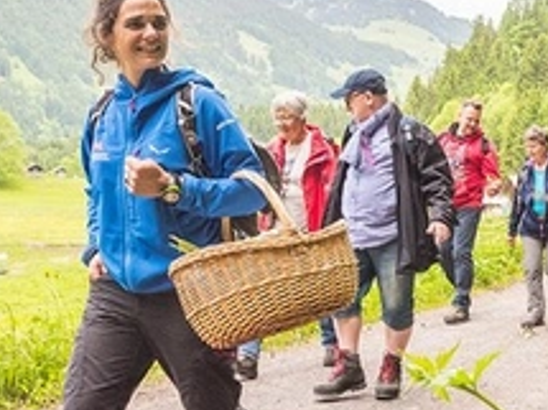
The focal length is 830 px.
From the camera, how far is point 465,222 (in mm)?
9853

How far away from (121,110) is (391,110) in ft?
10.2

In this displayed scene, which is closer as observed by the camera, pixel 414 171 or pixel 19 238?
pixel 414 171

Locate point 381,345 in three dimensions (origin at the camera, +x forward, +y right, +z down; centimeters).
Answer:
(858, 112, 145)

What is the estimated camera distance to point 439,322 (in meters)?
9.96

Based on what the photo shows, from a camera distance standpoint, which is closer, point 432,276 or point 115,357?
point 115,357

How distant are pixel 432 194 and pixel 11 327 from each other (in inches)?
187

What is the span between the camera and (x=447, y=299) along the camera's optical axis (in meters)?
11.5

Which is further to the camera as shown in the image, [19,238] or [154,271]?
[19,238]

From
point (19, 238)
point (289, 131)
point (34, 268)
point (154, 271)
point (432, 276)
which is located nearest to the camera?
point (154, 271)

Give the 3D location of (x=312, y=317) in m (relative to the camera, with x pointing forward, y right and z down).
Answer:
(3.56, 0.17, 0.47)

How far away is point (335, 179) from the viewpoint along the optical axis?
676cm

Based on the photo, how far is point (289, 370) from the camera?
786cm

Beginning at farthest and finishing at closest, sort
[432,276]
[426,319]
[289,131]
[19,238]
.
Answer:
[19,238] > [432,276] > [426,319] > [289,131]

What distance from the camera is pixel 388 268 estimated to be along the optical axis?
6.37 meters

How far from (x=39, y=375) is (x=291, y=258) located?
492cm

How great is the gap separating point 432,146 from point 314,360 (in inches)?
110

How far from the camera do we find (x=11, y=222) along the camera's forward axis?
72402 millimetres

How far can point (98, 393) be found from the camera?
12.1ft

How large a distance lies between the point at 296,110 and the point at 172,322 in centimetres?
419

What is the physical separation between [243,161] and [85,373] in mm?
1090

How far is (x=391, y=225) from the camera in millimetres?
6360

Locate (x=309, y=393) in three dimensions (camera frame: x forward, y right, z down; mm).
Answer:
(6905, 315, 1534)
